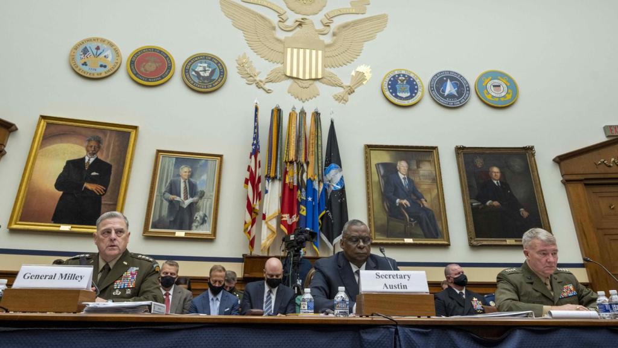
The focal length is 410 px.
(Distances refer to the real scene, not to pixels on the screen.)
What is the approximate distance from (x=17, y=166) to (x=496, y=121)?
7.52 m

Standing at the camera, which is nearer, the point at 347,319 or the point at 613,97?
the point at 347,319

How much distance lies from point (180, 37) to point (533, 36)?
6.51 metres

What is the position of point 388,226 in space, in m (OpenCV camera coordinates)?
(1.22, 0.80, 6.22)

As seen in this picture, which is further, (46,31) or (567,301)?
(46,31)

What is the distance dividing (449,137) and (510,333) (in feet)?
17.5

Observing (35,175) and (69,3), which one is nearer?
(35,175)

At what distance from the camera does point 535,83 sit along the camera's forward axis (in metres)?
7.33

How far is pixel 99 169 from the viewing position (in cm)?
592

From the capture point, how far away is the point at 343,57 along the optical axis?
7.26 m

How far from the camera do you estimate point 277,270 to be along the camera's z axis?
4492 millimetres

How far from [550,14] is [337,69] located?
4433mm

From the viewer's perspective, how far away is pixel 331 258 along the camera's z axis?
3375 millimetres

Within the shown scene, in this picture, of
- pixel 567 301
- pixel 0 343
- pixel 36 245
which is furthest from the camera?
pixel 36 245

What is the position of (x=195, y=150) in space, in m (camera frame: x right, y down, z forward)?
(-1.77, -0.37, 6.32)

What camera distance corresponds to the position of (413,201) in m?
6.38

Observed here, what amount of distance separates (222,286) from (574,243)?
17.5 ft

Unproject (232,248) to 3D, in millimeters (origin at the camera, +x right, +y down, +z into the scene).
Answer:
(-1120, 1085, 5914)

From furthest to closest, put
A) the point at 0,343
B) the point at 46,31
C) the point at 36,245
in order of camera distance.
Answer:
the point at 46,31
the point at 36,245
the point at 0,343

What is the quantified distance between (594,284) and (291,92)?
5.49m

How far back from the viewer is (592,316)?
2141mm

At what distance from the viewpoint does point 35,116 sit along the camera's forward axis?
6.03 meters

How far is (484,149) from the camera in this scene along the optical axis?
6770mm
